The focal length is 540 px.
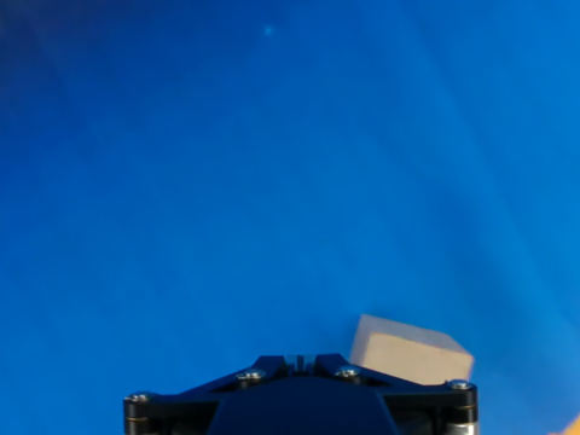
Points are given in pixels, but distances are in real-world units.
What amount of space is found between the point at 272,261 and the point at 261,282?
16 millimetres

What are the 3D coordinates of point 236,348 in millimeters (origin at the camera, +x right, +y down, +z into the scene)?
(-36, 88, 368)

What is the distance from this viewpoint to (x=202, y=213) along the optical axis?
0.37 meters

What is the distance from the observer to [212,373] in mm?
368

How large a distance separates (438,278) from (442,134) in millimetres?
96

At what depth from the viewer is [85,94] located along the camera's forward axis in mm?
373

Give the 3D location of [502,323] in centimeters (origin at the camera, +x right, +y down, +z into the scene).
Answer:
(14.2, 7.1, 36.1)

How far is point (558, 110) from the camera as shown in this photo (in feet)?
1.19

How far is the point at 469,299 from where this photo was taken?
0.36m

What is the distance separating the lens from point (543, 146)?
0.36 metres

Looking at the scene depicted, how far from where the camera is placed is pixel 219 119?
1.212 feet

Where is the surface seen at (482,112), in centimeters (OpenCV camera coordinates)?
(12.9, -7.0, 36.3)

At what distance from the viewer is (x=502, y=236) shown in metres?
0.36

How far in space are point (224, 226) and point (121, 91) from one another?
0.11m

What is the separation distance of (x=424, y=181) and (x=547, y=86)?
4.06 inches

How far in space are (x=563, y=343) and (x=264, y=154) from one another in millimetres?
237

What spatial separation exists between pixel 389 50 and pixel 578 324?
22.2cm

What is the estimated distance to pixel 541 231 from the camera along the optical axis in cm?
36.1
